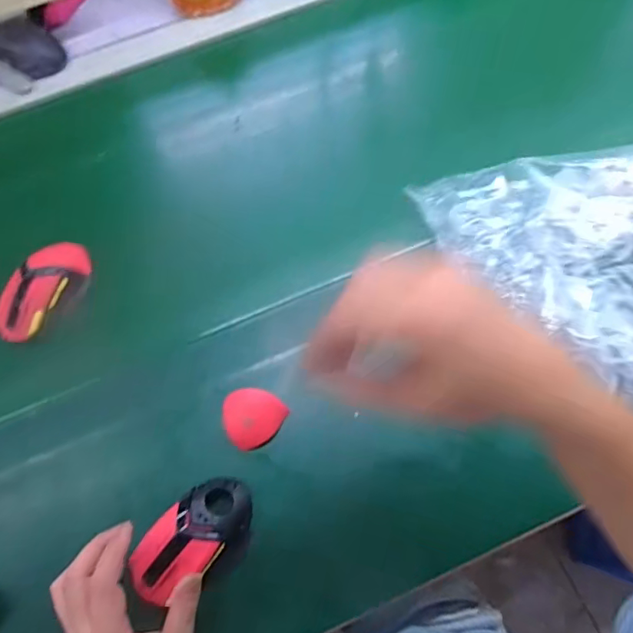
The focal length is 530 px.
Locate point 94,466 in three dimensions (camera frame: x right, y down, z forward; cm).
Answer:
(-23.4, 15.8, 55.7)

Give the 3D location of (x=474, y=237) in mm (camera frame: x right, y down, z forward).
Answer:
(166, -83, 557)

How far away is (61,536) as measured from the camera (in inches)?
20.96

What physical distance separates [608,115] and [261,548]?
77.6 cm

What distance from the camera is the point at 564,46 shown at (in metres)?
0.78

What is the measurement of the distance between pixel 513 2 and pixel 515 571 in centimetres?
99.5

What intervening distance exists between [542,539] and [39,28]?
3.923ft

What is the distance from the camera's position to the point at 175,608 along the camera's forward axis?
414mm

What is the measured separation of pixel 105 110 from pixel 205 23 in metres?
0.18

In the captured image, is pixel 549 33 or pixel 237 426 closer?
pixel 237 426

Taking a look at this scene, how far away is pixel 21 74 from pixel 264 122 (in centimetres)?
33.0

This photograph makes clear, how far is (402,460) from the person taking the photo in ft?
1.64

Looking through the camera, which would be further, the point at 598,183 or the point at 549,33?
the point at 549,33

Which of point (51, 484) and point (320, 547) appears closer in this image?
point (320, 547)

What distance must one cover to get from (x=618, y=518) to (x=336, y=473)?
0.784ft

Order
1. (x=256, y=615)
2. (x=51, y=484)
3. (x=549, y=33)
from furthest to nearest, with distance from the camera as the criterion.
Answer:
(x=549, y=33), (x=51, y=484), (x=256, y=615)

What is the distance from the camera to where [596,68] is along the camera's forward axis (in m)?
0.78

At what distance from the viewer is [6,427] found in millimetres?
553

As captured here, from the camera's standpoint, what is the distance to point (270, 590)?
484 millimetres

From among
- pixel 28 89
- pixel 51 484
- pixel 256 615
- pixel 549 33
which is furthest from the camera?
pixel 549 33

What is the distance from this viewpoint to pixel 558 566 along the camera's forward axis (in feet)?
3.32

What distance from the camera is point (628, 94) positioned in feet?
2.55

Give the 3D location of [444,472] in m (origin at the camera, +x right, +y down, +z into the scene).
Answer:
(0.122, 0.148, 0.503)
